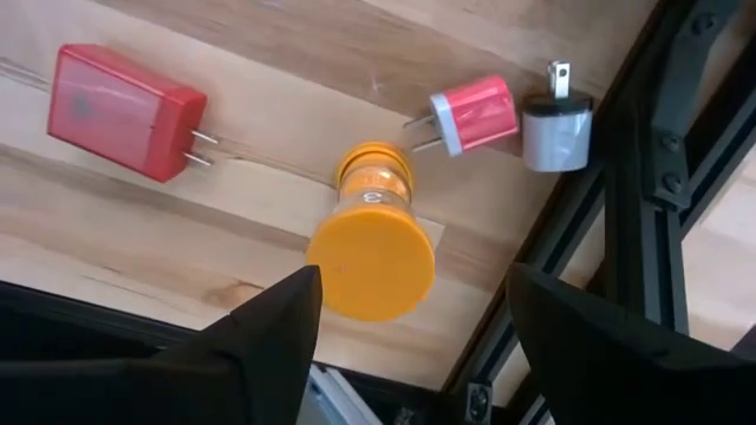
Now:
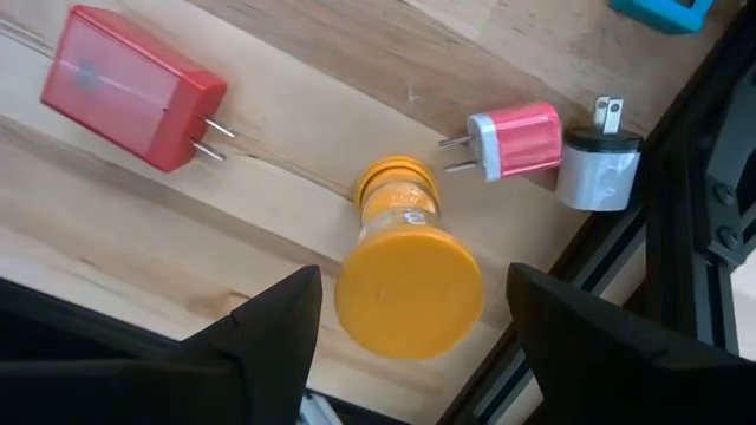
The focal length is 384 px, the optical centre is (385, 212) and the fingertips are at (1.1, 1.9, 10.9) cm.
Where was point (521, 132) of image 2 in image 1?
[474, 107]
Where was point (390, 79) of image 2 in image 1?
[353, 72]
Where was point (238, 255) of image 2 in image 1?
[240, 249]
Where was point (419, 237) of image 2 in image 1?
[370, 214]
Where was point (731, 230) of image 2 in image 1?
[675, 176]
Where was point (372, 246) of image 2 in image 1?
[328, 225]
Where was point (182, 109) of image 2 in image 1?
[167, 124]
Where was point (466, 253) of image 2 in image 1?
[414, 225]
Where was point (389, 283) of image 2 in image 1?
[347, 255]
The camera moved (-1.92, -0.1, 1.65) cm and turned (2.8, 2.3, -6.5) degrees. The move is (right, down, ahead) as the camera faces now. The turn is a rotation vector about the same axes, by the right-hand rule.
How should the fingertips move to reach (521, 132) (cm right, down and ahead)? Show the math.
Match in image 1: (474, 107)
Lens distortion: small
With the camera's turn undone = (474, 107) rotated by (-2.8, -2.3, 6.5) degrees = (467, 137)
Parallax in x = 467 - 521 = -54 px
Pixels from centre = 467 - 385 = 82 px
Depth = (focal length * move right - pixels from centre * move ahead) / parallax = (384 * (-1.92) - 82 * 1.65) / (-54) = (-737.28 - 135.3) / (-54) = -872.58 / (-54) = 16.2 cm
Right of the camera = (x - centre x) * depth / focal length = (521 - 385) * 16.2 / 384 = 5.7 cm
Down from the camera = (y - centre y) * depth / focal length = (132 - 212) * 16.2 / 384 = -3.4 cm
From the fingertips = (right, down, depth) - fingertips = (5.7, -3.4, 16.2) - (1.1, 1.9, 10.9) = (4.6, -5.3, 5.3) cm
Between the fingers? no
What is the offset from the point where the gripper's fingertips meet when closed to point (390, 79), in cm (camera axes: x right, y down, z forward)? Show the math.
Match in image 1: (353, 72)
Lens distortion: small
With the camera's turn undone = (353, 72) rotated by (-2.8, -2.3, 6.5) degrees = (353, 89)
Parallax in x = 353 - 390 = -37 px
Pixels from centre = 353 - 385 = -32 px
Depth = (focal length * move right - pixels from centre * move ahead) / parallax = (384 * (-1.92) - (-32) * 1.65) / (-37) = (-737.28 - (-52.8)) / (-37) = -684.48 / (-37) = 18.5 cm
Right of the camera = (x - centre x) * depth / focal length = (390 - 385) * 18.5 / 384 = 0.2 cm
Down from the camera = (y - centre y) * depth / focal length = (79 - 212) * 18.5 / 384 = -6.4 cm
From the fingertips = (right, down, depth) - fingertips = (0.2, -6.4, 18.5) - (1.1, 1.9, 10.9) = (-0.9, -8.3, 7.6) cm
Between the fingers? no
